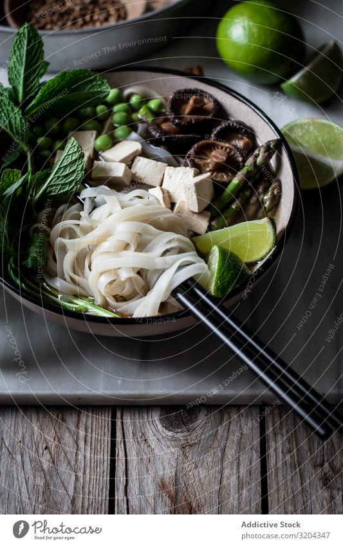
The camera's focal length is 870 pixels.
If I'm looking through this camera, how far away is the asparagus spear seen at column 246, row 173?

Close to 548 millimeters.

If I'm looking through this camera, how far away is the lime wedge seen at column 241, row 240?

Close to 520 millimeters.

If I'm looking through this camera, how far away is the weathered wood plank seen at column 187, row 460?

Close to 509 millimeters.

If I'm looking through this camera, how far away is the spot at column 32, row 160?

Close to 558 millimeters.

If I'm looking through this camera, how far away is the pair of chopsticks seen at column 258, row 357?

Close to 462 millimeters.

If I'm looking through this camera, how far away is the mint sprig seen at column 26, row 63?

Close to 550 millimeters.

